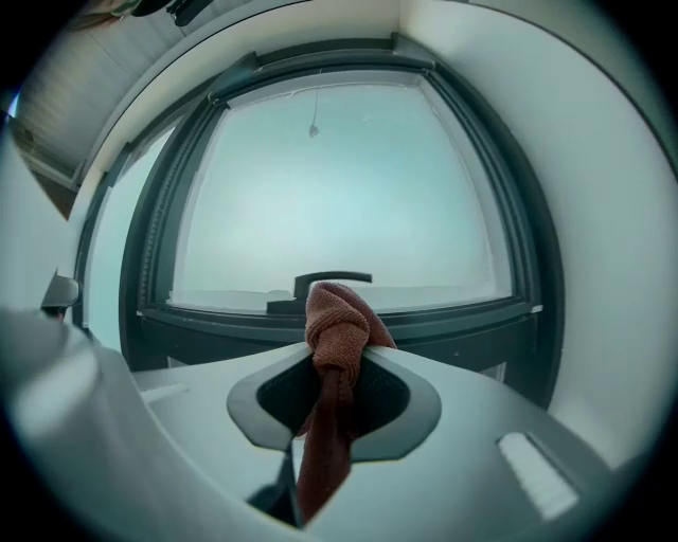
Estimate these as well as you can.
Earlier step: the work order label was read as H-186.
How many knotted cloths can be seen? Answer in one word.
One
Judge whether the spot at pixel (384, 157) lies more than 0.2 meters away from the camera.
Yep.
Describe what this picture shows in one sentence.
A wide-angle view shows a knotted reddish-brown cloth at a dark opening in a pale gripper, with a dark-framed window with pale panes behind it.
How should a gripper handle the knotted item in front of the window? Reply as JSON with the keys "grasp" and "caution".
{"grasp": "close gently around the thick knot", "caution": "keep the loose end from snagging on nearby edges"}
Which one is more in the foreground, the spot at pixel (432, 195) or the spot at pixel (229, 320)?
The spot at pixel (229, 320).
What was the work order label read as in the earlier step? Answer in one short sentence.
The work order label was read as H-186.
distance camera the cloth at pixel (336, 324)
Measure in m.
Approx. 0.087 meters.
